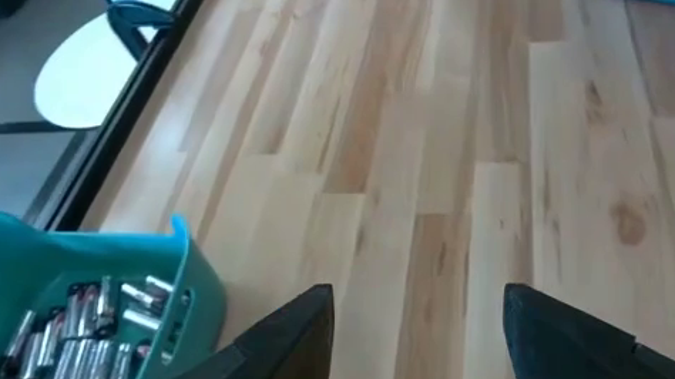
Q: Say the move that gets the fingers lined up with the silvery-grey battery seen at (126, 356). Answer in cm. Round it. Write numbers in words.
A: left by twenty centimetres, down by fifteen centimetres
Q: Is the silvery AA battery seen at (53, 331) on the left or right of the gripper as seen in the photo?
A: left
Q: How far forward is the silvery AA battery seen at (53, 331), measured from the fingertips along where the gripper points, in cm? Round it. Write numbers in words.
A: twenty-one centimetres
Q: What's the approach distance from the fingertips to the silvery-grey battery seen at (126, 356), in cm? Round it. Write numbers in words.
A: eighteen centimetres
